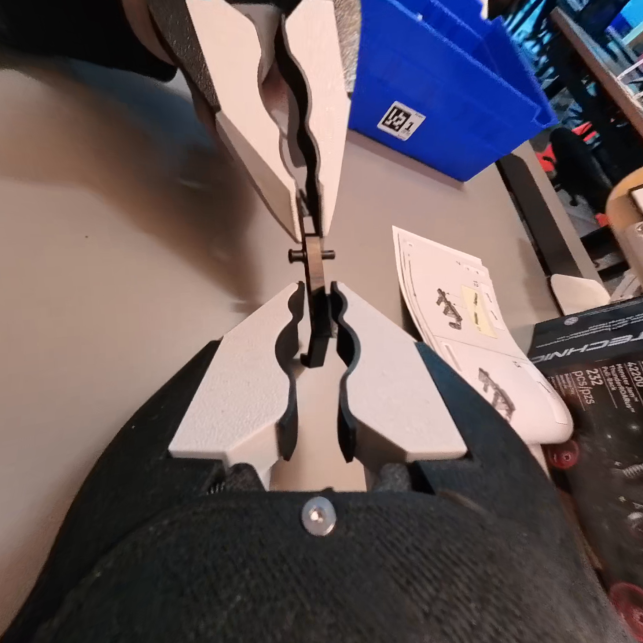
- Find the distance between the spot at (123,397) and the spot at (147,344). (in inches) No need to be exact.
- Approx. 1 in
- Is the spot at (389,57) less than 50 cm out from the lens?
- Yes
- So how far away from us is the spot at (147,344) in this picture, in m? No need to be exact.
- Approx. 0.15 m
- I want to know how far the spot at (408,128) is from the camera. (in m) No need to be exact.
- Approx. 0.31 m
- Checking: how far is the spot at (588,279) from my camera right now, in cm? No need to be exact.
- Approx. 45 cm
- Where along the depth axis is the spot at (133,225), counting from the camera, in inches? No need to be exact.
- Approx. 7 in
